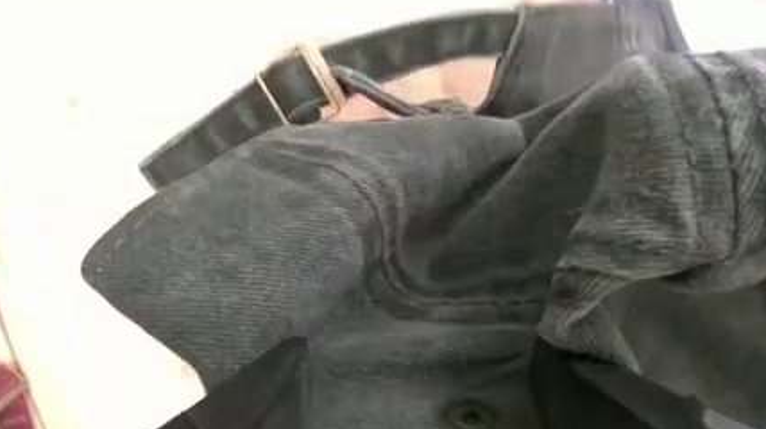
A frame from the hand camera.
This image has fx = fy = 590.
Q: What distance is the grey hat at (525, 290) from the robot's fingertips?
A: 0.026 metres
